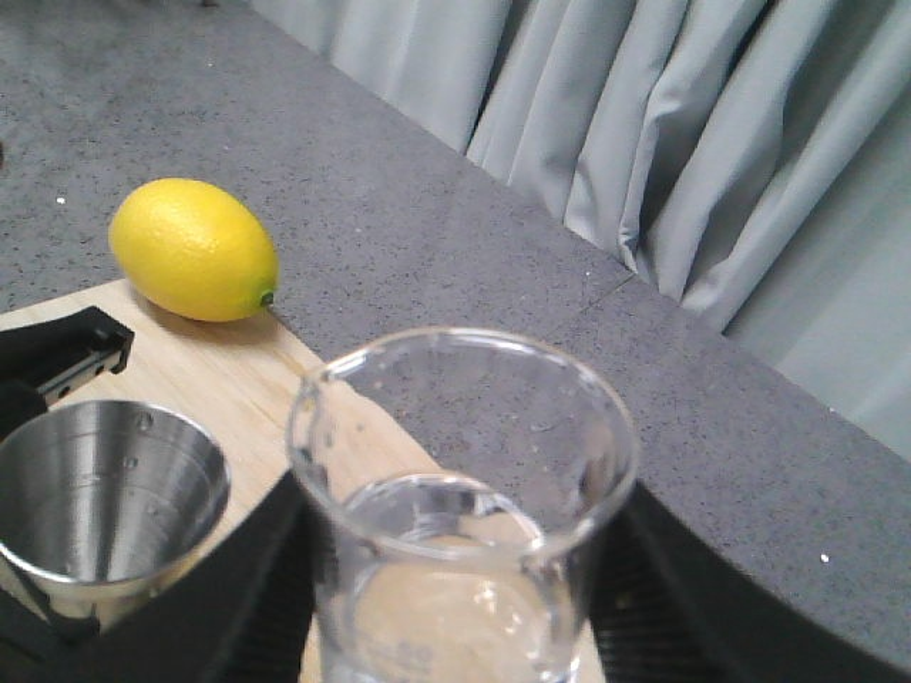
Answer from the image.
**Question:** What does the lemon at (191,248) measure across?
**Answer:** Looks like 8.1cm.

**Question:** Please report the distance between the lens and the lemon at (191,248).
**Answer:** About 32.4cm.

